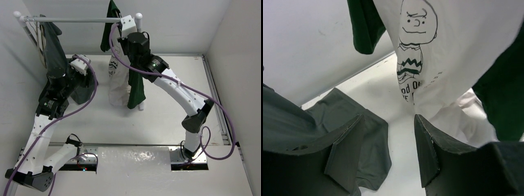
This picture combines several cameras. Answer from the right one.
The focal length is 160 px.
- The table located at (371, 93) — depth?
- 628 millimetres
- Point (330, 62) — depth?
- 666 millimetres
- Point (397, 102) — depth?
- 578 millimetres
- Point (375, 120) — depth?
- 557 millimetres
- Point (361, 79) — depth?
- 677 millimetres
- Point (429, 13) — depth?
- 233 millimetres
